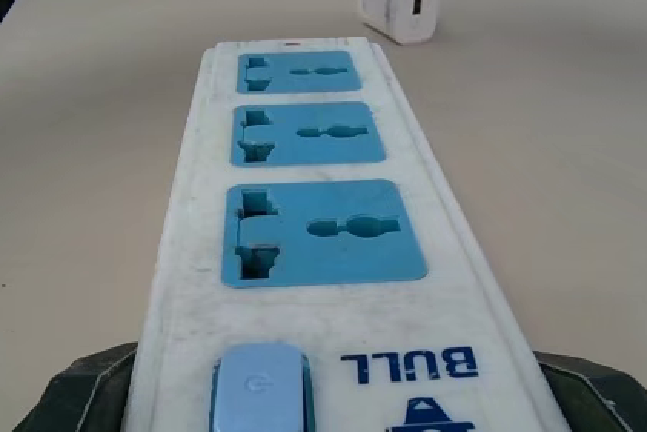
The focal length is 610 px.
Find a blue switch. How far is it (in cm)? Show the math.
Position in the image: (257, 422)
Opposite edges: (214, 406), (303, 406)
Apparent span = 303 − 214 = 89 px
True span ≈ 1.0 cm
Depth = focal length × true span / apparent span = 610 × 1.0 / 89 = 6.9 cm
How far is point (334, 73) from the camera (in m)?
0.17
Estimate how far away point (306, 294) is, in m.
0.09
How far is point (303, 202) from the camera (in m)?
0.11
